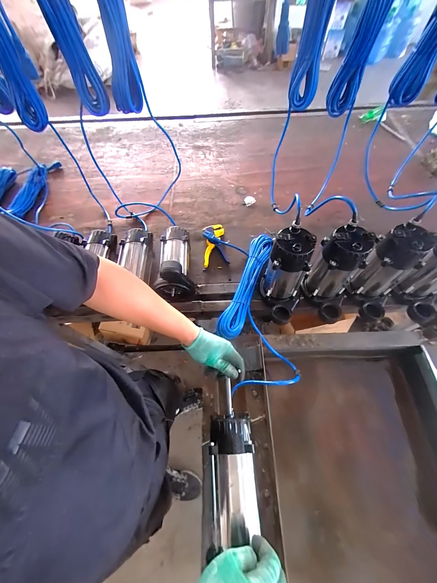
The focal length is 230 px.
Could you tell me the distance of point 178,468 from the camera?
112.6 cm

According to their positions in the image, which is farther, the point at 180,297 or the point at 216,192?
the point at 216,192

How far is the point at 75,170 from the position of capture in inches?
40.23

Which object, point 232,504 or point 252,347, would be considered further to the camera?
point 252,347

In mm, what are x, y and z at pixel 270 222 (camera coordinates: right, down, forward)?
(186, -245, 813)

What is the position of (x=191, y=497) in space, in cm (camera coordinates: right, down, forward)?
(-12.4, 96.2, 106.0)

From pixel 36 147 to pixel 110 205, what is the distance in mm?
648

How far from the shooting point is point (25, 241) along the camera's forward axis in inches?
10.62

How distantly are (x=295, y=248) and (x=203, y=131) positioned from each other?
0.955 metres

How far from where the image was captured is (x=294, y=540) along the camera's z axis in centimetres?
56.4

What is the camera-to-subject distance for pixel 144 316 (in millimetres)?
452

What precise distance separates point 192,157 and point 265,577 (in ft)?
4.067

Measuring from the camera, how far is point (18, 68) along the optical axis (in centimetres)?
46.8

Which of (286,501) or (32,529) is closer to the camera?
(32,529)

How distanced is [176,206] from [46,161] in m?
0.739

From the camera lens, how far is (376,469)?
0.583 meters

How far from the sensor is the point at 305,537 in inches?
22.29

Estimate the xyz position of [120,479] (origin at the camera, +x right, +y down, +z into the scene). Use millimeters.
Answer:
(-123, 237, 286)

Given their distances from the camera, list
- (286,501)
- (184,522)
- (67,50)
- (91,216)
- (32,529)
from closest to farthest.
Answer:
(32,529)
(67,50)
(286,501)
(91,216)
(184,522)

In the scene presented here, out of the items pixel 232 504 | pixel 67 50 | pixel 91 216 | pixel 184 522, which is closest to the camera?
pixel 232 504

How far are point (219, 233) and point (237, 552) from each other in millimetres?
743

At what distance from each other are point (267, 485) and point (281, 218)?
2.476 ft

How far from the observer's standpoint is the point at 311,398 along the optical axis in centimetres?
65.9
